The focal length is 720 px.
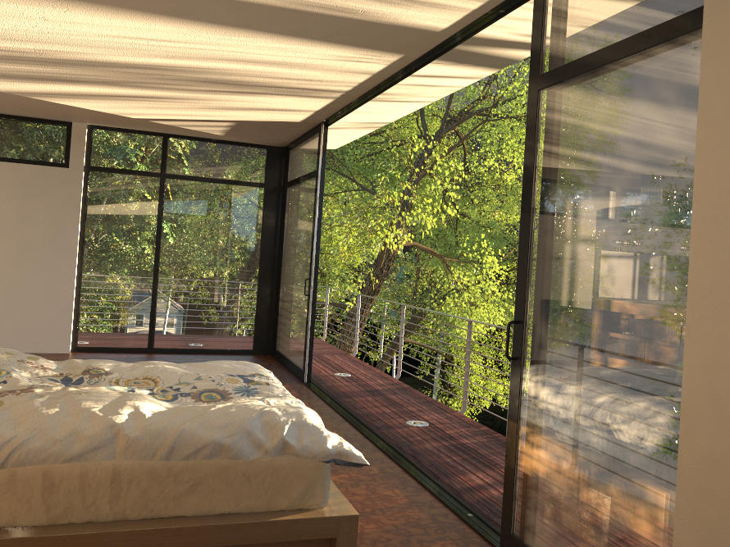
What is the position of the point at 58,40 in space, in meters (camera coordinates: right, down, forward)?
(-1.48, -1.13, 3.60)

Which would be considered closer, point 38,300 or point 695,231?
point 695,231

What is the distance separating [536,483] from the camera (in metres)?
2.88

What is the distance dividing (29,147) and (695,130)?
24.5 feet

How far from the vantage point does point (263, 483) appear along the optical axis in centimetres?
272

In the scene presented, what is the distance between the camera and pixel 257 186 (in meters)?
8.67

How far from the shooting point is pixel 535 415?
2908 millimetres

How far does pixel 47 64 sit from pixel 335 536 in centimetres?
297

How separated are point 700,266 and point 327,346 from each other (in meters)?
8.06

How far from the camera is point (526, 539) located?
2.93 metres

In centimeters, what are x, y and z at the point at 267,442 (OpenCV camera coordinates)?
(-36, 63, 277)

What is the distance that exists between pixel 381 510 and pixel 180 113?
372 centimetres

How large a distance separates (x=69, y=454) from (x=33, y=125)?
6339 millimetres

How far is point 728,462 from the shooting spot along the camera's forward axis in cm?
188

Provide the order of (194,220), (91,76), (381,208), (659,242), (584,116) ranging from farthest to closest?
(381,208) → (194,220) → (91,76) → (584,116) → (659,242)

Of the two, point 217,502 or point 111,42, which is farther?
point 111,42

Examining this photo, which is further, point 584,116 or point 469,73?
point 469,73

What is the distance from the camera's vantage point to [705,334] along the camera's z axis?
6.49ft

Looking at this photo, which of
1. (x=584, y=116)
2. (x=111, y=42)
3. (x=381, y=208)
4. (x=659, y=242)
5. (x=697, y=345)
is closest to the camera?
(x=697, y=345)

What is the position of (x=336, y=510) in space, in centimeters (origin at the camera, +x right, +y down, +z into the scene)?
(-10, 89, 278)

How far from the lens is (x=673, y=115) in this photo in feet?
7.18

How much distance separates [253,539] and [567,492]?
1145 mm

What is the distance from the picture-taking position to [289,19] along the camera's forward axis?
11.3 feet
